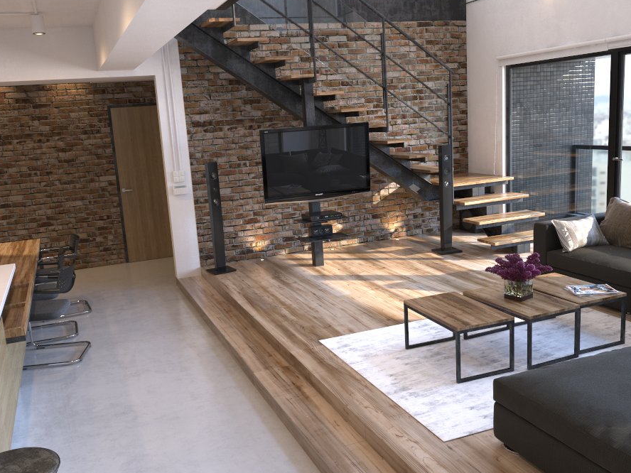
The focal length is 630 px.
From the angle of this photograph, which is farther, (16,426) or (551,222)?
(551,222)

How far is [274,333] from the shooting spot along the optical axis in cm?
485

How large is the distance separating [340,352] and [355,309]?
994mm

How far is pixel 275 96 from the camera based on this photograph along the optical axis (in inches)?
267

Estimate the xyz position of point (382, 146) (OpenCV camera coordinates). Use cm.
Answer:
(77, -103, 727)

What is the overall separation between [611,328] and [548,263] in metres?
1.03

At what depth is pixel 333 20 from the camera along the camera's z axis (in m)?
6.37

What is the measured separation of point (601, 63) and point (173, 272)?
533cm

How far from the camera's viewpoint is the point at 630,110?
6055mm

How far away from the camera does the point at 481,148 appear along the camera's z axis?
26.5ft

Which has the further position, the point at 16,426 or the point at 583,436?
the point at 16,426

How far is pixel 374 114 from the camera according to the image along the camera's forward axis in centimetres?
776

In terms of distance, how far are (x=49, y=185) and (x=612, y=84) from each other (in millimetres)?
6658

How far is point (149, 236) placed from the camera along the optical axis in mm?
8684

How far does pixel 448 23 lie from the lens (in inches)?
313

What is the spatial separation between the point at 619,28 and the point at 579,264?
7.94 feet

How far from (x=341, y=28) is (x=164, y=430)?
435 centimetres

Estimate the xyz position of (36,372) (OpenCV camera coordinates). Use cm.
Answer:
(-219, 107, 488)

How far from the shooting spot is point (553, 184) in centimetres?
709

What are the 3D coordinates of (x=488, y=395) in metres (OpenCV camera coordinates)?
(0.98, 0.90, 3.60)

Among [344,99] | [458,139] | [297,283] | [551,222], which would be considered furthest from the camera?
[458,139]

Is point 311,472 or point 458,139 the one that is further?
point 458,139

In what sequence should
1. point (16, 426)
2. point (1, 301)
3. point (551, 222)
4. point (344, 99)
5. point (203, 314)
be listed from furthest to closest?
point (344, 99)
point (203, 314)
point (551, 222)
point (16, 426)
point (1, 301)
